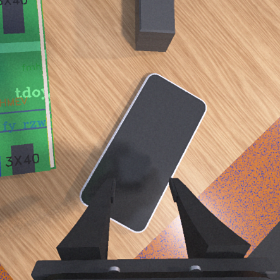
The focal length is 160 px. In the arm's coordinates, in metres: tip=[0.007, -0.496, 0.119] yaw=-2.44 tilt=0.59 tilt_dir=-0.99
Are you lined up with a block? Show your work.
Block: at (154, 16)
Spot straight below the gripper: (137, 175)
Gap right in the picture ≈ 0.015 m
Gap up in the picture ≈ 0.146 m
Picture right, in the arm's axes = (cos(yaw), sin(yaw)) = (cos(-2.44), sin(-2.44)) = (-0.764, -0.645)
Picture up, in the arm's axes = (-sin(yaw), cos(yaw)) = (0.645, -0.764)
Move = gap right × picture right + gap up × picture up = 0.015 × (-0.764, -0.645) + 0.146 × (0.645, -0.764) = (0.083, -0.121) m
New position = tip + move = (0.007, -0.496) + (0.083, -0.121) = (0.090, -0.617) m
Distance to move = √(0.083² + (-0.121)²) = 0.147 m
Lined up (within 0.02 m)? 0.147 ≥ 0.02, so no
